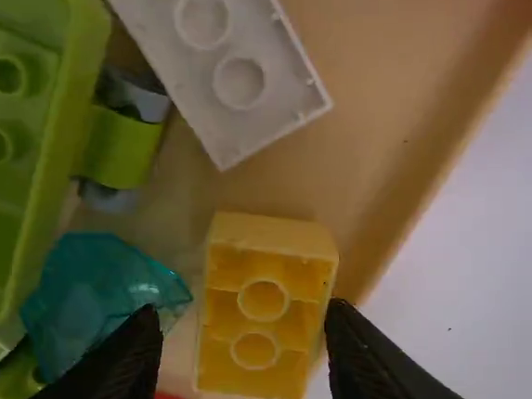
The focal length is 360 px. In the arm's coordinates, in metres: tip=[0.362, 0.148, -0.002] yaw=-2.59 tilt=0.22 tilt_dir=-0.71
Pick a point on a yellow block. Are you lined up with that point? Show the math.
Yellow block: pixel (264, 327)
Going straight down, the gripper lands at: (244, 321)
Error right in the picture ≈ 0.006 m
Error up in the picture ≈ 0.000 m
Picture right, in the arm's axes = (cos(yaw), sin(yaw)) = (cos(-2.59), sin(-2.59)) = (-0.852, -0.524)
Picture up, in the arm's axes = (-sin(yaw), cos(yaw)) = (0.524, -0.852)
Move = error right × picture right + error up × picture up = 0.006 × (-0.852, -0.524) + 0.000 × (0.524, -0.852) = (-0.005, -0.003) m
Goal = tip + move = (0.362, 0.148) + (-0.005, -0.003) = (0.357, 0.145) m
Distance to move = √((-0.005)² + (-0.003)²) = 0.006 m
Lined up (within 0.02 m)? 0.006 < 0.02, so yes
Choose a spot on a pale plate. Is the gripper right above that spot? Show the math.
Pale plate: pixel (215, 47)
Going straight down, the gripper lands at: (244, 321)
Error right in the picture ≈ -0.006 m
Error up in the picture ≈ 0.068 m
Picture right, in the arm's axes = (cos(yaw), sin(yaw)) = (cos(-2.59), sin(-2.59)) = (-0.852, -0.524)
Picture up, in the arm's axes = (-sin(yaw), cos(yaw)) = (0.524, -0.852)
Move = error right × picture right + error up × picture up = -0.006 × (-0.852, -0.524) + 0.068 × (0.524, -0.852) = (0.041, -0.055) m
Goal = tip + move = (0.362, 0.148) + (0.041, -0.055) = (0.403, 0.093) m
Distance to move = √(0.041² + (-0.055)²) = 0.069 m
Lined up (within 0.02 m)? 0.069 ≥ 0.02, so no
